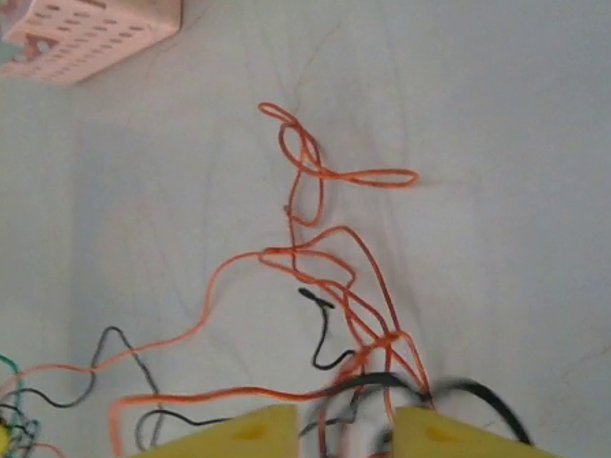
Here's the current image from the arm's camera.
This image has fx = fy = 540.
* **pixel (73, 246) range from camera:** 17.9 inches
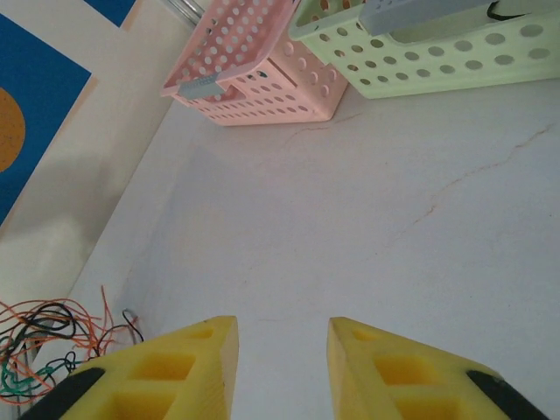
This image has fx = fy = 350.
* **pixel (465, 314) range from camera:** 6.1 inches
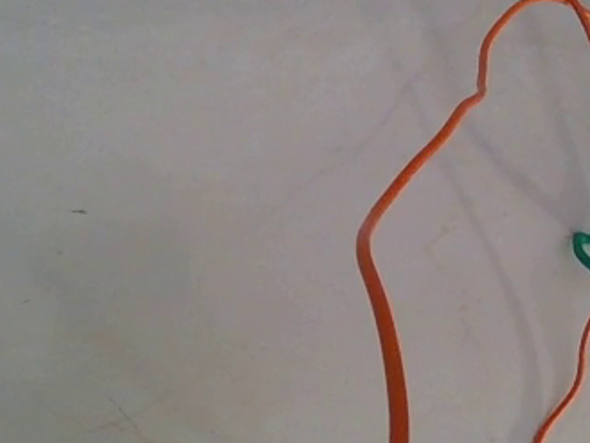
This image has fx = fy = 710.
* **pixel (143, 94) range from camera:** 6.4 inches
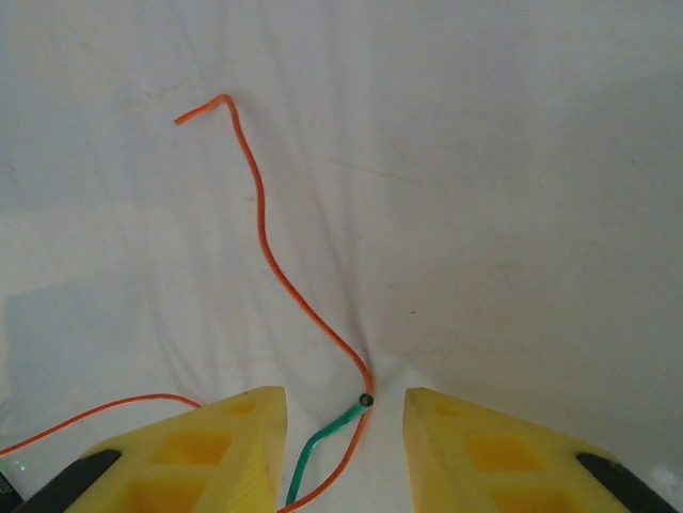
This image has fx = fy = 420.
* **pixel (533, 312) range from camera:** 3.3 inches
